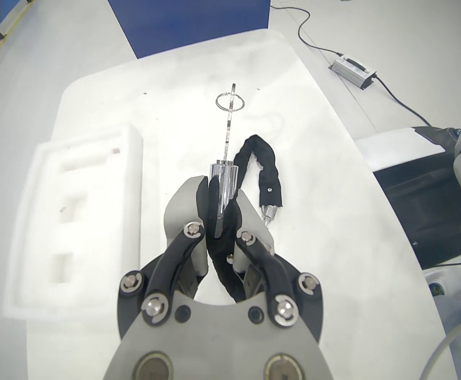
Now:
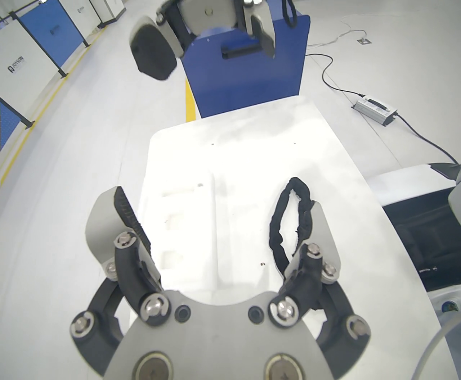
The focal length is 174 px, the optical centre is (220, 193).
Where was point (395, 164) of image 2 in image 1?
[372, 131]
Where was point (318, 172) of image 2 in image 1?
[290, 128]
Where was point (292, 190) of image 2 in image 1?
[252, 155]
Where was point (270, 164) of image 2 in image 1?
[223, 119]
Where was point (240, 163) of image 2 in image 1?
[181, 119]
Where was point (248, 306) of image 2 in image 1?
on the gripper
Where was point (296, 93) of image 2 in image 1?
[265, 26]
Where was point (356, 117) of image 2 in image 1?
[333, 79]
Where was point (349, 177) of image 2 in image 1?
[330, 135]
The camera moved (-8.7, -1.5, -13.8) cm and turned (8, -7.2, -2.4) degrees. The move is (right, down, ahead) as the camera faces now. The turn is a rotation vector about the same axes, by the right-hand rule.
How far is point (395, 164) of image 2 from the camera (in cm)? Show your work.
In image 1: (372, 131)
Lens distortion: too large to triangulate
Depth by eye ~ 102.2 cm
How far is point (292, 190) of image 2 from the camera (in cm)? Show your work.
In image 1: (252, 155)
Lens distortion: small
Corrected for the turn = (252, 155) rotated by (-8, 7.2, 2.4) degrees = (275, 181)
Disparity in x = 275 - 292 = -17 px
Pixels from centre = 275 - 220 = 55 px
Depth = (focal length * move right - pixels from centre * move ahead) / disparity = (174 * (-8.7) - 55 * (-13.8)) / (-17) = (-1513.8 - (-759)) / (-17) = -754.8 / (-17) = 44.4 cm
